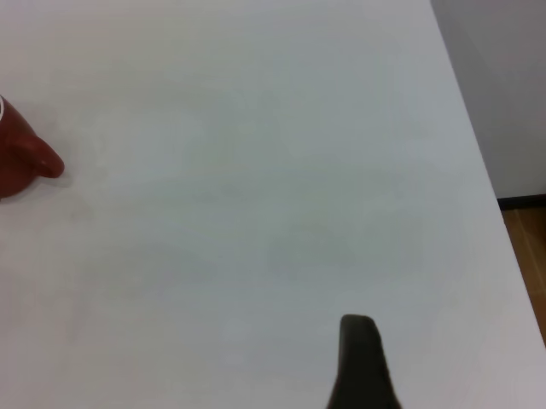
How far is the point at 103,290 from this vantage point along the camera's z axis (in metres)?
0.491

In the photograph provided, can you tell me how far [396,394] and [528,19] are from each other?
2.040ft

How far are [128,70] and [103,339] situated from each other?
0.324m

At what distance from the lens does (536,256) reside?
144.6 centimetres

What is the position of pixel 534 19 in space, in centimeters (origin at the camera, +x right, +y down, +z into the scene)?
(39.7, -28.4, 77.9)

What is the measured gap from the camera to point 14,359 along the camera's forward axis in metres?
0.461

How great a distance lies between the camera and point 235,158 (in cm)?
56.1

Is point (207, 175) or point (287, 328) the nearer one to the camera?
point (287, 328)

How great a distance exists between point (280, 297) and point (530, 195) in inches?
43.46

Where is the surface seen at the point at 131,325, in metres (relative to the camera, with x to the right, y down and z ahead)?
(-0.124, 0.106, 0.473)

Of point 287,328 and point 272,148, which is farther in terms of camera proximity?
point 272,148

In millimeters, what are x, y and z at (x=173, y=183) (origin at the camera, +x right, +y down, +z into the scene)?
(-100, -27, 546)

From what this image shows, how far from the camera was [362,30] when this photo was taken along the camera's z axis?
2.129 ft

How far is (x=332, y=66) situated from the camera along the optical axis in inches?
24.43

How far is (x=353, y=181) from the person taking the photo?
542 millimetres

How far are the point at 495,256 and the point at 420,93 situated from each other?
0.208 metres

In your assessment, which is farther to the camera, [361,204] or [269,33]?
[269,33]

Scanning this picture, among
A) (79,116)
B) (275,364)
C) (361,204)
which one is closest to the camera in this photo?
(275,364)

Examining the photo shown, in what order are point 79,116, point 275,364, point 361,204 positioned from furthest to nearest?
point 79,116 → point 361,204 → point 275,364

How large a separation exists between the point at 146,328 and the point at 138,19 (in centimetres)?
40.5

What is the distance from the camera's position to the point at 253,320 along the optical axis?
47.3 centimetres

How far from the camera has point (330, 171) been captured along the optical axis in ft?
1.802

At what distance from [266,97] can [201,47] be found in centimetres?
11.4
